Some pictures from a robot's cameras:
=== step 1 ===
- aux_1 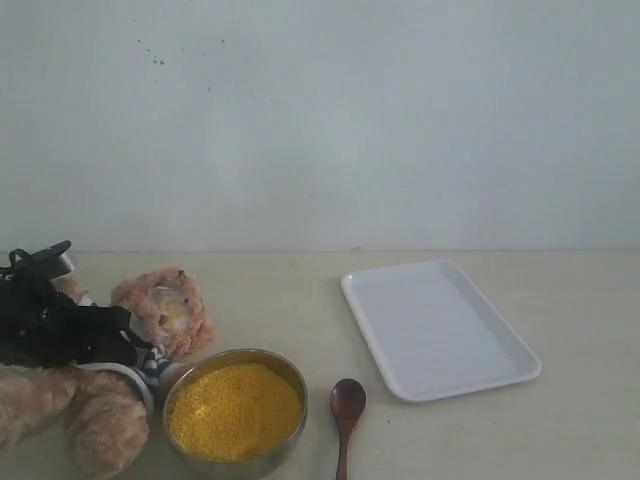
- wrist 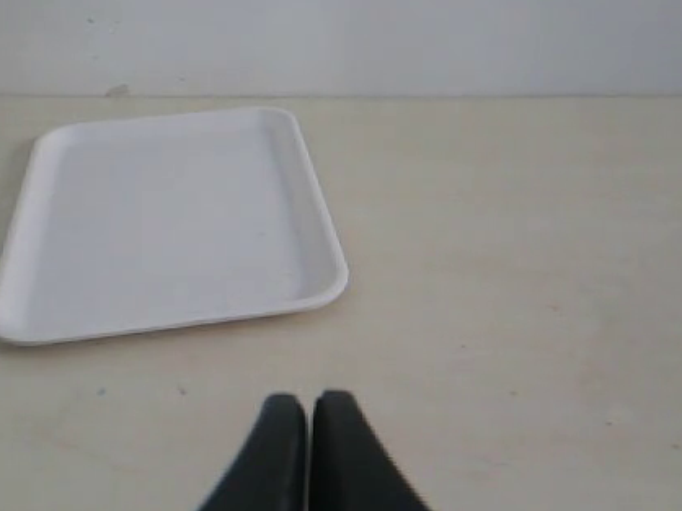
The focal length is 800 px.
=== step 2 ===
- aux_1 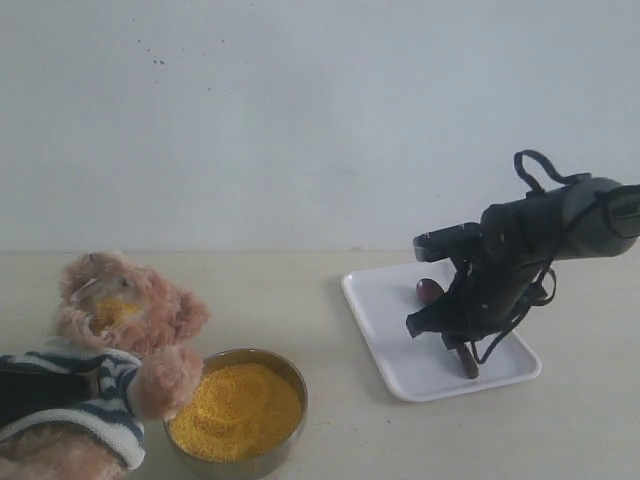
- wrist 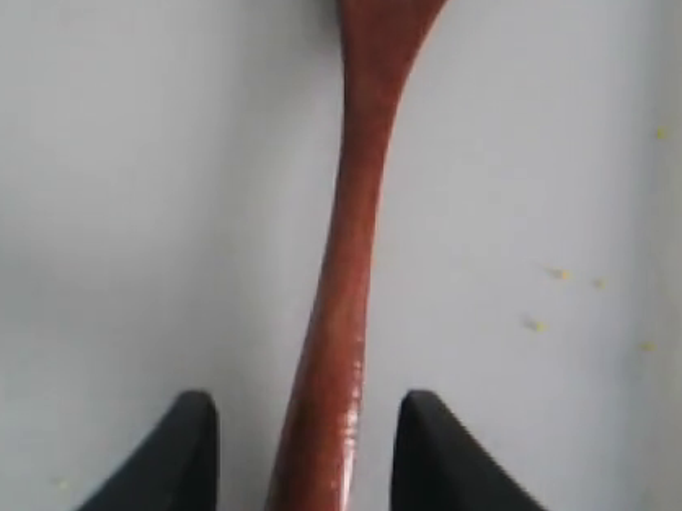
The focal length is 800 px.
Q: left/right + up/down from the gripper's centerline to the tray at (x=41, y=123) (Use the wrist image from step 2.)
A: Left 4.7cm, then up 4.1cm
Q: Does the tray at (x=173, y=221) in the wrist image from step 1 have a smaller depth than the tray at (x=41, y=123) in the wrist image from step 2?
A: Nope
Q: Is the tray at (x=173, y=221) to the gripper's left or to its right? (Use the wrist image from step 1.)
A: Left
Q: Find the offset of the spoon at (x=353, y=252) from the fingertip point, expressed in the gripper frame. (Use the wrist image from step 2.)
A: Right 0.7cm, then up 2.5cm, then forward 1.6cm
